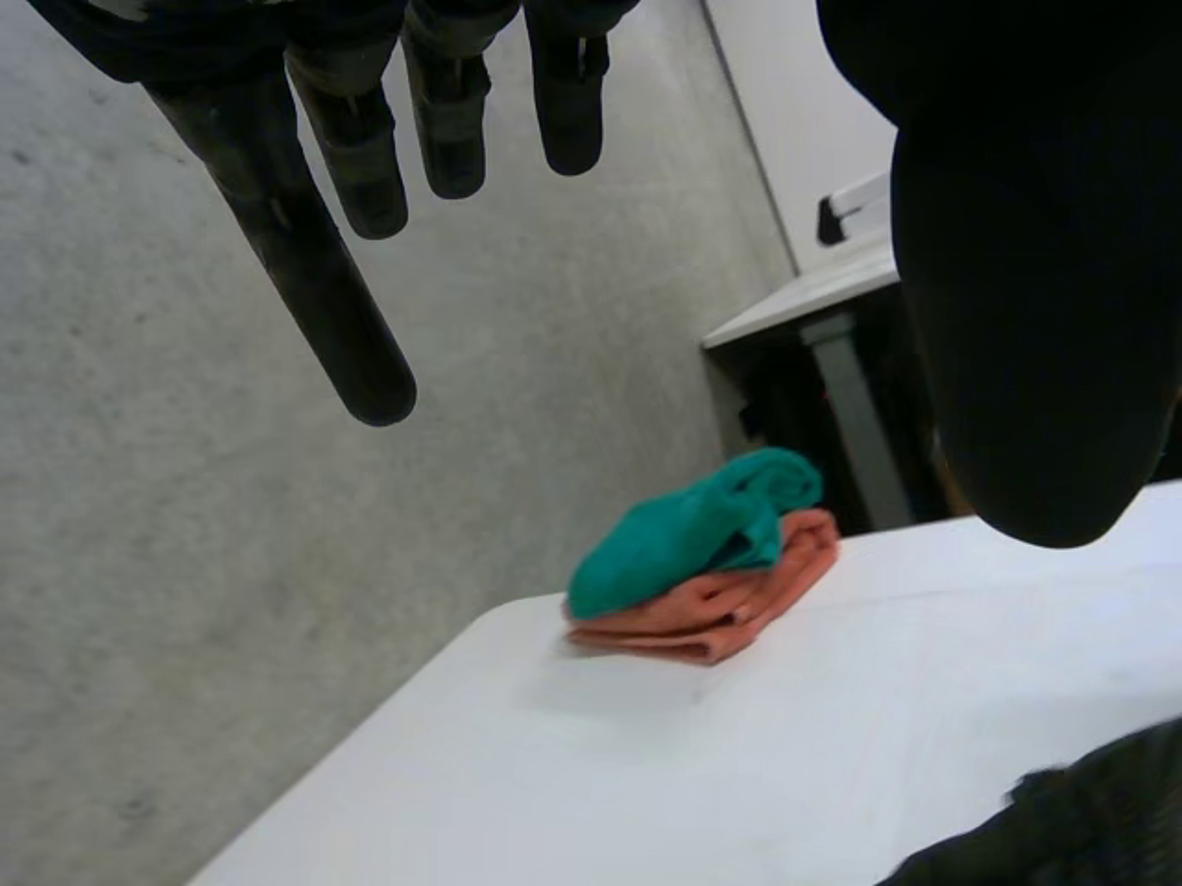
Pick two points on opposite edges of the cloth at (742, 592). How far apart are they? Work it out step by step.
True size ≈ 21.2 cm
Endpoints: (626, 649), (838, 547)
Size in the image = √((838 − 626)² + (649 − 547)²) = 235 px
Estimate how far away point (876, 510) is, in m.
1.648
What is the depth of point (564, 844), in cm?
43.4
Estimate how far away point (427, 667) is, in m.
0.817
